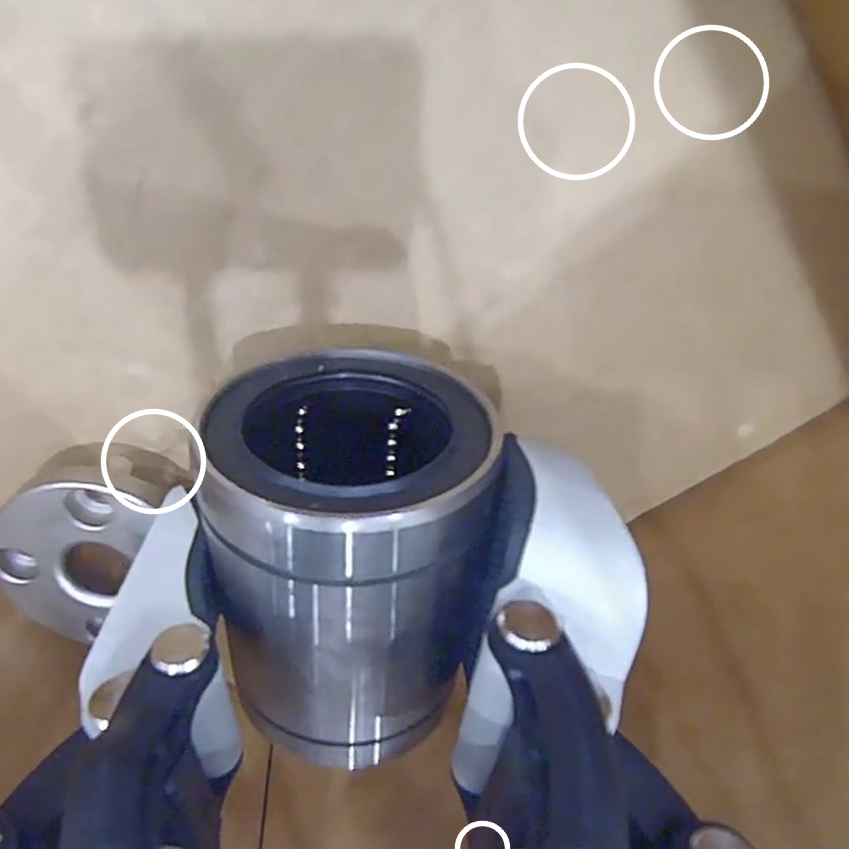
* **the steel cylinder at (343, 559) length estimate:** 7.7 centimeters
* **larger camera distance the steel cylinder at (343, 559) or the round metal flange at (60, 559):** the round metal flange
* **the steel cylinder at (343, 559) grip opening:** 5.4 centimeters
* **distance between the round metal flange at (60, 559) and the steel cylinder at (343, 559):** 9.8 centimeters
